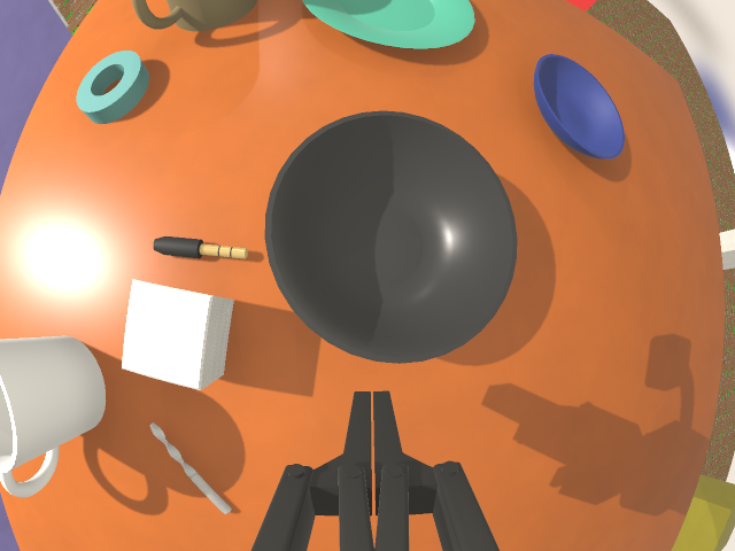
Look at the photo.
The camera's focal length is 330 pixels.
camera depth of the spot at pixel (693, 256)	27.4 centimeters.
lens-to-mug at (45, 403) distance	10.2 centimeters.
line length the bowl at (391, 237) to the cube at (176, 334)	13.4 centimeters.
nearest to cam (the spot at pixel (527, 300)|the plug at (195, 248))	The plug at (195, 248).
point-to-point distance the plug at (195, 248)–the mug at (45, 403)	12.7 centimeters.
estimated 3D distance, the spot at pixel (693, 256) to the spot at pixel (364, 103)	43.1 centimeters.
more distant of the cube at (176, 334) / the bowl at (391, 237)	The bowl.
